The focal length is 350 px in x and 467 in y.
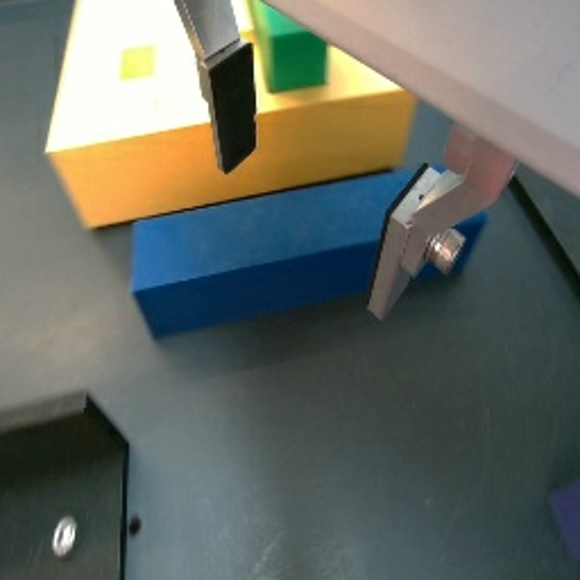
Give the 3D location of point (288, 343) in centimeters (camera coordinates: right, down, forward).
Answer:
(0.3, 2.3, 20.7)

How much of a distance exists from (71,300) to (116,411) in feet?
0.227

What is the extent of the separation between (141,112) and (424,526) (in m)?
0.232

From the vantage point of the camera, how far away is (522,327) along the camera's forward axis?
0.694 feet

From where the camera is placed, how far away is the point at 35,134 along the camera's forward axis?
0.292 meters

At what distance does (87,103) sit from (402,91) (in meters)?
0.201

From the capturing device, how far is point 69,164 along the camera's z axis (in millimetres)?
209

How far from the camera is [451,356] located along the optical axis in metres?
0.203

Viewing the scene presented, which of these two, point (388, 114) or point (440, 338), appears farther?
point (388, 114)

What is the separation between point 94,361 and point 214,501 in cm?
9.4

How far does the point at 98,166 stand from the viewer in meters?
0.214

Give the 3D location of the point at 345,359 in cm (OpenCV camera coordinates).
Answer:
(3.5, 3.0, 20.3)

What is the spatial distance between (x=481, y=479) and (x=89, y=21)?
34.6cm

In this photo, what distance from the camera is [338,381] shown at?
7.74 inches

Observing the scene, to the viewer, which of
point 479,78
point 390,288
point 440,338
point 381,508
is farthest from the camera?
point 440,338

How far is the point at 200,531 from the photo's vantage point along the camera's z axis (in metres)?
0.164

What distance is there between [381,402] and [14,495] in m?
0.184

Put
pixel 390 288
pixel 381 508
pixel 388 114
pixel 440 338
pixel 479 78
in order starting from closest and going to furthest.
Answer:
pixel 479 78, pixel 390 288, pixel 381 508, pixel 440 338, pixel 388 114

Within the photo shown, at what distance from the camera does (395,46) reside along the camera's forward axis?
2.57 inches

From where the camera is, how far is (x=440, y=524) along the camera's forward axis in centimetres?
16.5

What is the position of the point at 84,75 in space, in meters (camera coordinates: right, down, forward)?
(-0.133, -0.107, 0.234)

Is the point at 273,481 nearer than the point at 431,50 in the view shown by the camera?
No
